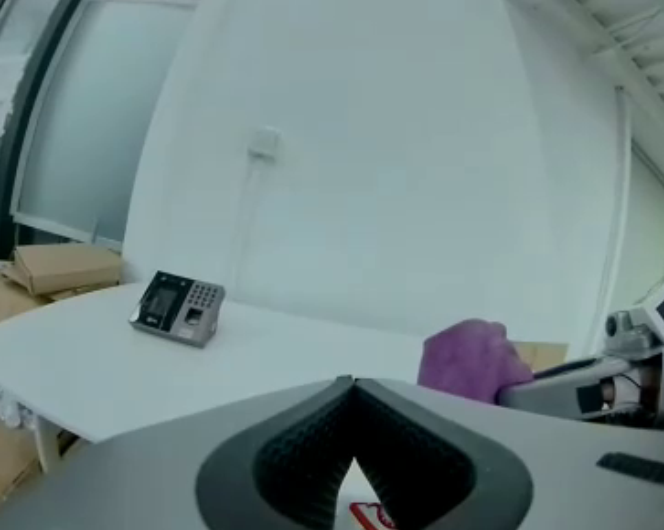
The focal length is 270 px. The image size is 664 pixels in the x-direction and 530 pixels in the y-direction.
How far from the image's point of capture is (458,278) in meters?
0.994

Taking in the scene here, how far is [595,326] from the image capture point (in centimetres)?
124.2

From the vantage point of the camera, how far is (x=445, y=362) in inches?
8.28

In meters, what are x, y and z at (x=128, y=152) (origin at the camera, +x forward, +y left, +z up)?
(1.020, 0.902, 0.485)

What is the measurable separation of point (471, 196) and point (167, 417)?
108.9cm

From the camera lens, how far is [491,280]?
1.027 metres

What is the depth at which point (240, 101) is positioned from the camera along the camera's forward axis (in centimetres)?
77.6

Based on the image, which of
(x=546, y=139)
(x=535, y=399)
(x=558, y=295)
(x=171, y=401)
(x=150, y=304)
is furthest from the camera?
(x=558, y=295)

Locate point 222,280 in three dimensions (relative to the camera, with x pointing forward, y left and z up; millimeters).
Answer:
(851, 349, -51)

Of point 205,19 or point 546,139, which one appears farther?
point 546,139

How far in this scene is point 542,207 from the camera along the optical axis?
104.0 centimetres

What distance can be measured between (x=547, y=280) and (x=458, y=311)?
555 millimetres

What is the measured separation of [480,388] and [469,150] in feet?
3.292

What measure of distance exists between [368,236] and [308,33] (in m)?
0.741

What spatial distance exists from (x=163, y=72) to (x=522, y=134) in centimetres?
162.7

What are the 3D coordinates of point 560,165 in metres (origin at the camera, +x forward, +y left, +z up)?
(1.040, -1.103, 0.477)

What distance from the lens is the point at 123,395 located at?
0.993 ft

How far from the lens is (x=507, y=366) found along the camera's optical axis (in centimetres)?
19.4

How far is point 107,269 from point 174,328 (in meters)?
0.374

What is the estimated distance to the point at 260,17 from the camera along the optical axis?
0.731 meters

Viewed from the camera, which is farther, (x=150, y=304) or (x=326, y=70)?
(x=326, y=70)

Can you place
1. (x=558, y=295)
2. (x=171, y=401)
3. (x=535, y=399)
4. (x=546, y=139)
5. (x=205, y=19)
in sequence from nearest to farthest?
1. (x=535, y=399)
2. (x=171, y=401)
3. (x=205, y=19)
4. (x=546, y=139)
5. (x=558, y=295)
